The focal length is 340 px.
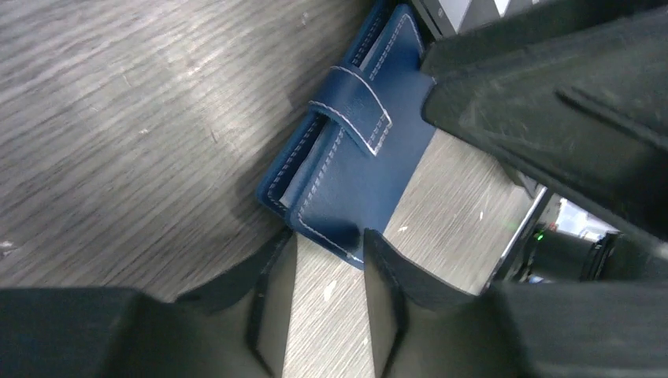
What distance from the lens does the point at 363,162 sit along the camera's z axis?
0.141 m

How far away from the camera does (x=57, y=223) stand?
0.093 meters

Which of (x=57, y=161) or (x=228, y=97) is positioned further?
(x=228, y=97)

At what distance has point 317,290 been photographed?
0.575 feet

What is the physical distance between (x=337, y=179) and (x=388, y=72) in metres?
0.049

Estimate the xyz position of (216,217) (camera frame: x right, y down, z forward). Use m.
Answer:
(-0.044, 0.010, 0.125)

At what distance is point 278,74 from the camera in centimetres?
12.9

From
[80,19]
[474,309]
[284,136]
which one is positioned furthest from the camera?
[284,136]

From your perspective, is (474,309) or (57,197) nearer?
(474,309)

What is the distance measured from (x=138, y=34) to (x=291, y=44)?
53 millimetres

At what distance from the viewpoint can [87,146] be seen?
0.093 metres

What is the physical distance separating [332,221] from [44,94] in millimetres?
95

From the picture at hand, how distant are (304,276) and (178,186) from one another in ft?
0.255

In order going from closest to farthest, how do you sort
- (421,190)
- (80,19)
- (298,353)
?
(80,19) < (298,353) < (421,190)

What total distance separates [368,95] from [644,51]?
0.259 feet

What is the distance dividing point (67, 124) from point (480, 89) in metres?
0.112

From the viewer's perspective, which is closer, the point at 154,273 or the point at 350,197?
the point at 154,273

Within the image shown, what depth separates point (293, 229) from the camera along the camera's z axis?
0.122 m

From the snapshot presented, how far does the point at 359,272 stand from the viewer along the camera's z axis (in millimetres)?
197

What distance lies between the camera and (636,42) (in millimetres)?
80

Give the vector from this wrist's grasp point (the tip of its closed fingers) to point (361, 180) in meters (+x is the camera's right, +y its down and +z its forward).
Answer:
(0.015, -0.022, -0.005)

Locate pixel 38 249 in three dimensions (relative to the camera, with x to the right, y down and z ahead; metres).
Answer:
(-0.080, 0.016, 0.091)

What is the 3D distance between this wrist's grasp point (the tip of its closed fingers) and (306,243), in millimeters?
17

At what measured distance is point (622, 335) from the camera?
3.1 centimetres

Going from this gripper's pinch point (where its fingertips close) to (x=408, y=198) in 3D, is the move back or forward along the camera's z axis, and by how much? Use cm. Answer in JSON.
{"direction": "forward", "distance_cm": 6.4}

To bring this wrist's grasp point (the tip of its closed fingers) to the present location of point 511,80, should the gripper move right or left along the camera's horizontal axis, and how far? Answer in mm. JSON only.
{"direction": "right", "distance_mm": 51}

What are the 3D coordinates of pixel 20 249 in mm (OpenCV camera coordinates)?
(-82, 16, 89)
